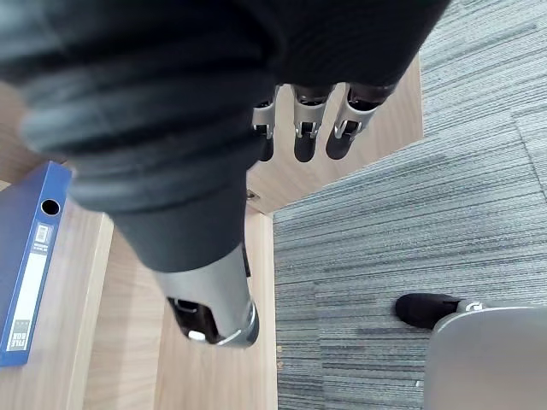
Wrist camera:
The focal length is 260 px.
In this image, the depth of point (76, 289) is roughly 12.2 inches.
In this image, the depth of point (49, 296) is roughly 13.5 inches.
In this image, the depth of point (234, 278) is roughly 3.5 inches.
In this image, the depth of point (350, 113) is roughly 5.7 inches.
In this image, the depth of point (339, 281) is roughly 24.8 inches.
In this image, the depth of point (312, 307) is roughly 25.4 inches.
